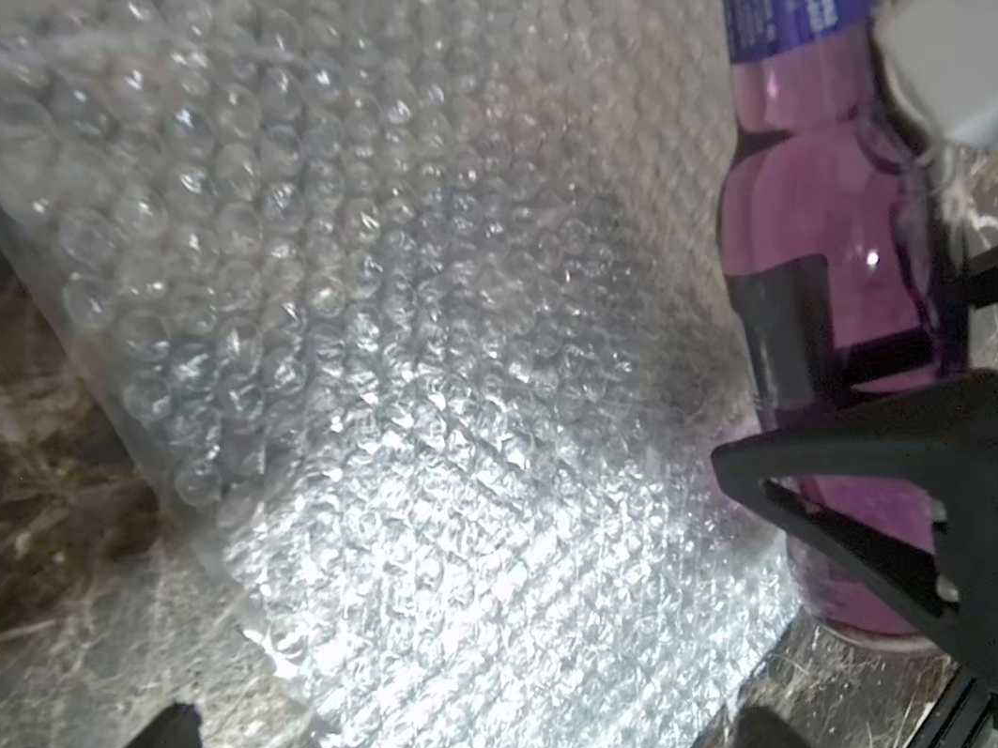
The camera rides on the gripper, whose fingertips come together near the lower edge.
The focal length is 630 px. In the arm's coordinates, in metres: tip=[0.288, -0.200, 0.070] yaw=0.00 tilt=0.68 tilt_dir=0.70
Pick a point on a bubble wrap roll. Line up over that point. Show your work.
Bubble wrap roll: pixel (339, 118)
Where the gripper would land: (329, 604)
Gap right in the picture ≈ 0.003 m
Gap up in the picture ≈ 0.104 m
Picture right, in the arm's axes = (cos(yaw), sin(yaw)) = (cos(0.00), sin(0.00)) = (1.000, 0.000)
Picture up, in the arm's axes = (-sin(yaw), cos(yaw)) = (0.000, 1.000)
Move = gap right × picture right + gap up × picture up = 0.003 × (1.000, 0.000) + 0.104 × (0.000, 1.000) = (0.003, 0.104) m
New position = tip + move = (0.288, -0.200) + (0.003, 0.104) = (0.291, -0.096) m
Distance to move = √(0.003² + 0.104²) = 0.104 m
Already lined up (within 0.02 m)? 0.104 ≥ 0.02, so no
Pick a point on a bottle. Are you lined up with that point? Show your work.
Bottle: pixel (834, 263)
Where the gripper would land: (329, 604)
Gap right in the picture ≈ 0.097 m
Gap up in the picture ≈ 0.073 m
Picture right, in the arm's axes = (cos(yaw), sin(yaw)) = (cos(0.00), sin(0.00)) = (1.000, 0.000)
Picture up, in the arm's axes = (-sin(yaw), cos(yaw)) = (0.000, 1.000)
Move = gap right × picture right + gap up × picture up = 0.097 × (1.000, 0.000) + 0.073 × (0.000, 1.000) = (0.097, 0.073) m
New position = tip + move = (0.288, -0.200) + (0.097, 0.073) = (0.385, -0.127) m
Distance to move = √(0.097² + 0.073²) = 0.121 m
Lined up (within 0.02 m)? 0.121 ≥ 0.02, so no
